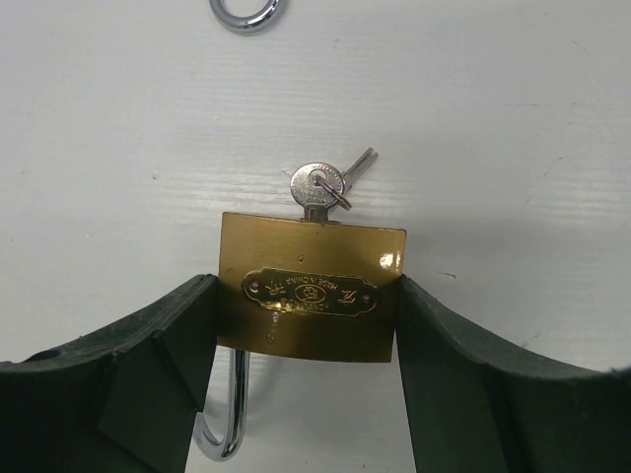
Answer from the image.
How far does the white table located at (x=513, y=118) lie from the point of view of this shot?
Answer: The white table located at (x=513, y=118) sits about 7.1 inches away.
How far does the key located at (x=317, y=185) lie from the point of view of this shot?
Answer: The key located at (x=317, y=185) sits about 5.7 inches away.
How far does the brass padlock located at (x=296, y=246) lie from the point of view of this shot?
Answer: The brass padlock located at (x=296, y=246) sits about 5.4 inches away.
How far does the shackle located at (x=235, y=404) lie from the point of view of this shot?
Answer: The shackle located at (x=235, y=404) sits about 6.0 inches away.
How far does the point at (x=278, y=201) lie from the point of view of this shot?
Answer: The point at (x=278, y=201) sits about 7.4 inches away.
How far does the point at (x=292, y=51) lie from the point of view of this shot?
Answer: The point at (x=292, y=51) sits about 7.3 inches away.
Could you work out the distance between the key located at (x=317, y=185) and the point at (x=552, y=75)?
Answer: Roughly 5.0 inches in a straight line.
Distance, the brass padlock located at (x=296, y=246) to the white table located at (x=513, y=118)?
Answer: It's about 4.8 inches.
